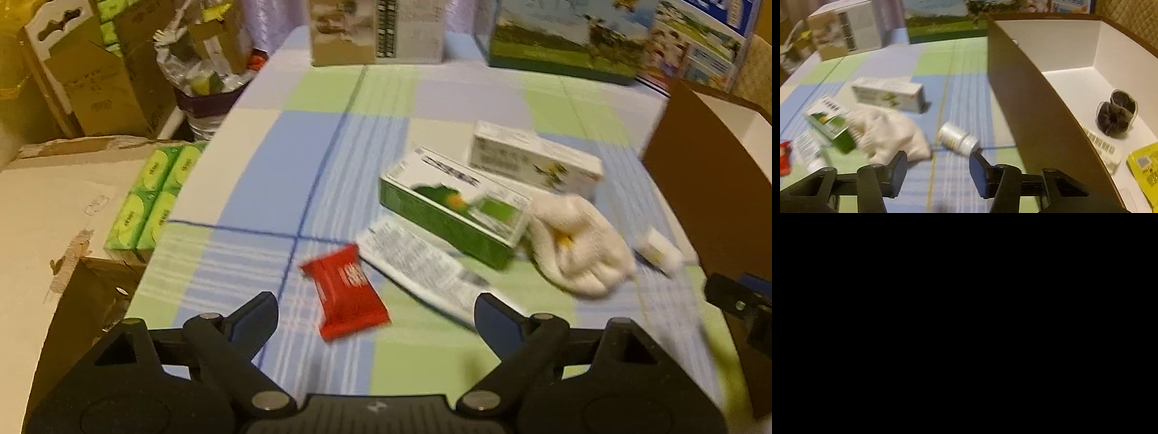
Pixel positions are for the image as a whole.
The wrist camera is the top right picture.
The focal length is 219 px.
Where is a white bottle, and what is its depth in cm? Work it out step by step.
Position in the image: (958, 138)
Edge pixels: (952, 151), (964, 130)
Apparent size = √((964 - 952)² + (151 - 130)²) = 24 px
Actual size ≈ 3.0 cm
Distance = focal length · actual size / apparent size = 219 · 3.0 / 24 = 27.4 cm
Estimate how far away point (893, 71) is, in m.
0.44
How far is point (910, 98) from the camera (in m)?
0.32
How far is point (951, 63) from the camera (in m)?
0.43
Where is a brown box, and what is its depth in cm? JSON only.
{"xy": [1040, 102], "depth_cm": 17.0}
